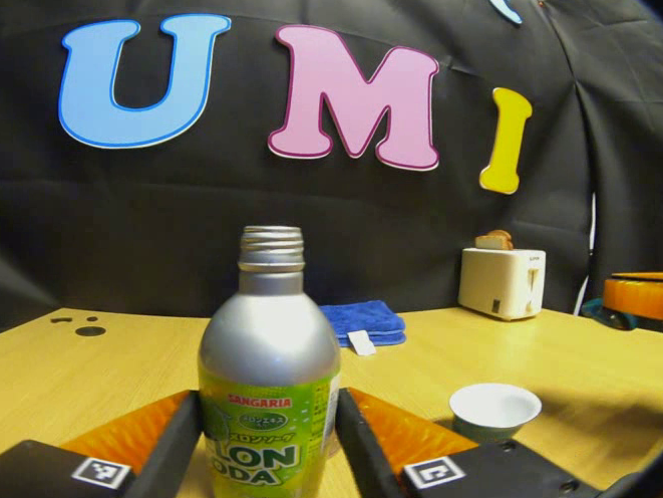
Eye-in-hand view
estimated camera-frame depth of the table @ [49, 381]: 22.0 cm
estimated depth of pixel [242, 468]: 10.4 cm
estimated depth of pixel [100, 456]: 6.3 cm
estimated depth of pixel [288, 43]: 47.1 cm
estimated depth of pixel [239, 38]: 45.4 cm
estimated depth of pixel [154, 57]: 41.8 cm
